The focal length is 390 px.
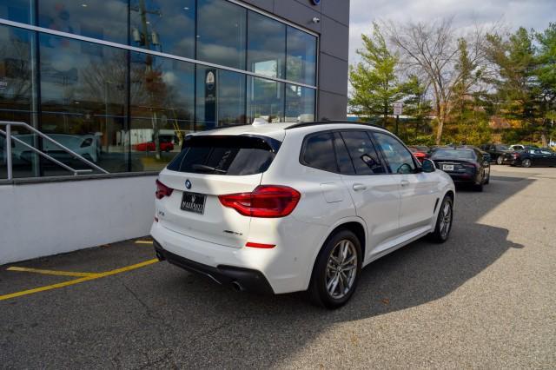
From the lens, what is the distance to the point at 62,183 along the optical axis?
18.4 feet

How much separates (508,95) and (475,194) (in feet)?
120

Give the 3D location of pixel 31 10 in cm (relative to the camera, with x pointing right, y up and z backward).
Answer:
(-418, 296, -661)

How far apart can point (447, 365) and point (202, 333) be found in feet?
6.34

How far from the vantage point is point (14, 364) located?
2.85 m

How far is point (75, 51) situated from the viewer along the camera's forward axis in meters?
7.44

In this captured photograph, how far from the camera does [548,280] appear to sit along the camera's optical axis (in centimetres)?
460

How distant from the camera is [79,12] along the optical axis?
7.59 m

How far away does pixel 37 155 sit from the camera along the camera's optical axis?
6688mm

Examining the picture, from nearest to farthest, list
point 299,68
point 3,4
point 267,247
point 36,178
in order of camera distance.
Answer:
point 267,247 → point 36,178 → point 3,4 → point 299,68

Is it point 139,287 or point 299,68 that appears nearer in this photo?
point 139,287

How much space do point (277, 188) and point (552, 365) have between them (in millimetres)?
2418

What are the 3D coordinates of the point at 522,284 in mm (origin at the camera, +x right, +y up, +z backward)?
(2808, -1142, -4469)

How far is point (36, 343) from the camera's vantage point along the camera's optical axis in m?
3.14

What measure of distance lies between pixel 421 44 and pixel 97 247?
4369 centimetres

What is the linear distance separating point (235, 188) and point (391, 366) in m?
1.79

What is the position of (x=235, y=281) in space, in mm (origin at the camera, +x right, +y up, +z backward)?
(-344, -790, -3176)

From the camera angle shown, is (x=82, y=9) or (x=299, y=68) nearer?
(x=82, y=9)

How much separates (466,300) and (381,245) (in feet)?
3.26

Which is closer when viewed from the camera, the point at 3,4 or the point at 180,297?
the point at 180,297

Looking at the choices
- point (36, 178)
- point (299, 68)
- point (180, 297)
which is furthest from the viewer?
point (299, 68)

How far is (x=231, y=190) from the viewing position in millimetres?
3225

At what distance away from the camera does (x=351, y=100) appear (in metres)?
38.1
